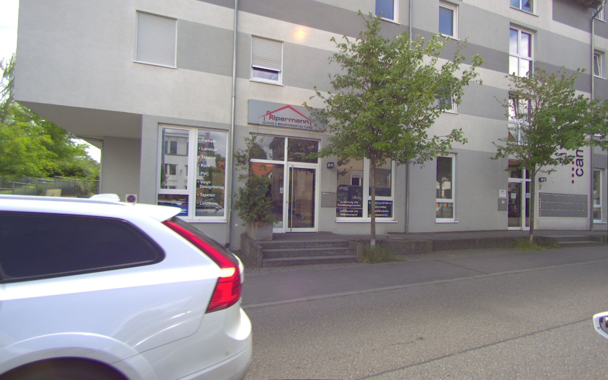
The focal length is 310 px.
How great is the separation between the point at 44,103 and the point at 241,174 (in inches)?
203

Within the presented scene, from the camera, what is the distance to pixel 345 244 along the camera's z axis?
8.54 meters

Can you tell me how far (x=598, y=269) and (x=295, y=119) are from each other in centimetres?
868

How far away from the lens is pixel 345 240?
336 inches

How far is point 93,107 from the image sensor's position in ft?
26.6

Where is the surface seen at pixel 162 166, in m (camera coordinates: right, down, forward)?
(-4.11, -0.72, 8.93)

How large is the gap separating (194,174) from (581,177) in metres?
17.9

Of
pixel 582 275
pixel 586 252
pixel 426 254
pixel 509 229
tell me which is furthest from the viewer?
pixel 509 229

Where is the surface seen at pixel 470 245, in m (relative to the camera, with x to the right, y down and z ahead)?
(5.53, 1.72, 10.52)

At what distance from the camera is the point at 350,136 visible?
28.4 feet

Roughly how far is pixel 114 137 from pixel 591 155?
71.5 ft

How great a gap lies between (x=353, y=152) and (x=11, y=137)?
102 ft

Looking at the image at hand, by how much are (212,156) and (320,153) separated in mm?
3204

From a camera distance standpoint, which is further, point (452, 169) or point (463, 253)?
point (452, 169)

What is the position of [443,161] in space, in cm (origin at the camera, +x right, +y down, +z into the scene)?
(599, -130, 1363)

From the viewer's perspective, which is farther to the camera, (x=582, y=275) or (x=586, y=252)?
(x=586, y=252)

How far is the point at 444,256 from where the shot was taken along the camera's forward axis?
8565 millimetres

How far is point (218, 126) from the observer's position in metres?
9.15

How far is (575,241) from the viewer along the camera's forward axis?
11.6 m

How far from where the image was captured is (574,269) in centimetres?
745

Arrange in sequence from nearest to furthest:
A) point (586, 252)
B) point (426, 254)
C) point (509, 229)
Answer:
1. point (426, 254)
2. point (586, 252)
3. point (509, 229)

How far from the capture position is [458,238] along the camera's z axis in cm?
1039
